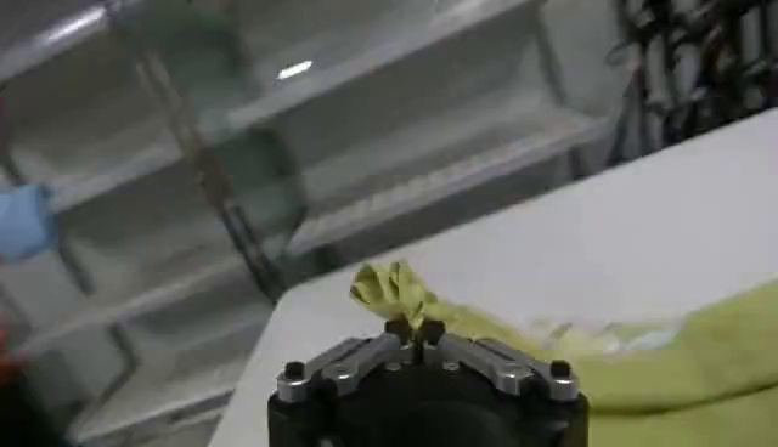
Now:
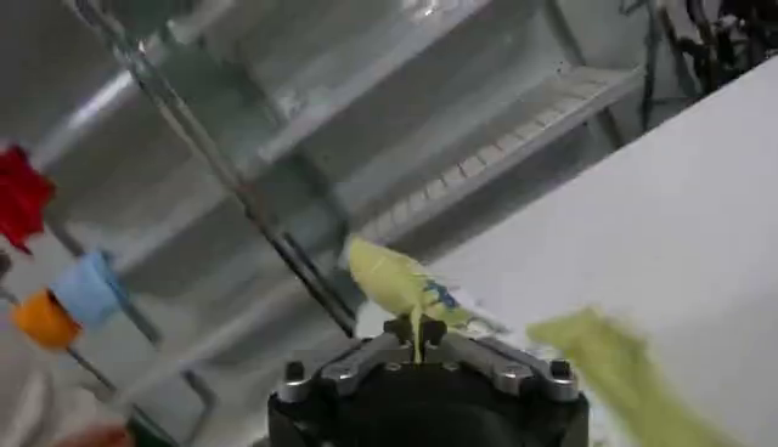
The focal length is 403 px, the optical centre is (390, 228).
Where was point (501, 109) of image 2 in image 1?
[479, 130]
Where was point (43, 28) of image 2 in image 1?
out of view
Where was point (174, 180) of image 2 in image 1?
[137, 129]
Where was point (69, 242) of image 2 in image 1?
[12, 169]
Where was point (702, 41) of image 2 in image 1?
[671, 107]
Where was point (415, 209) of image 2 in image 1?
[375, 209]
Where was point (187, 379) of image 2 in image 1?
[113, 333]
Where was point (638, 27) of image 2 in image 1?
[620, 79]
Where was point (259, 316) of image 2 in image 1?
[196, 284]
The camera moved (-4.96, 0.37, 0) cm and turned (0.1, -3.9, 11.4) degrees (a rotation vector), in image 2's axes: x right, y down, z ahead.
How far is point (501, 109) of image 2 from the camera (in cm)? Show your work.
Match in image 1: (479, 130)
Lens distortion: small
Without the rotation = (479, 130) rotated by (-0.1, 3.9, -11.4) degrees = (486, 111)
Parallax in x = 486 - 501 = -15 px
Pixels from centre = 486 - 390 = 96 px
Depth = (focal length * move right - pixels from centre * move ahead) / parallax = (403 * (-4.96) - 96 * 0) / (-15) = (-1998.88 - 0) / (-15) = -1998.88 / (-15) = 133.3 cm
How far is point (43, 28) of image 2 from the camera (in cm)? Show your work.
Match in image 1: out of view, so can't triangulate
Depth ≈ 122.2 cm
